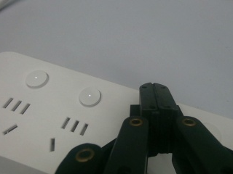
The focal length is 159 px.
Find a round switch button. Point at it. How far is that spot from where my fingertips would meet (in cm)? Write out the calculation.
Where the fingertips would meet: at (146, 96), depth ≈ 11.2 cm
Round switch button: at (89, 96), depth ≈ 11.0 cm
Ahead = object depth − fingertip depth = 11.0 − 11.2 = -0.2 cm
Right of the fingertips ≈ -4.0 cm
Down from the fingertips ≈ 0.0 cm
Straight-line distance = √(ahead² + right² + down²) = √((-0.2)² + (-4.0)² + 0.0²) = 4.0 cm
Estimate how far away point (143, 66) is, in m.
0.169
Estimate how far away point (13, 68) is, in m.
0.118
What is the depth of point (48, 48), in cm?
17.1
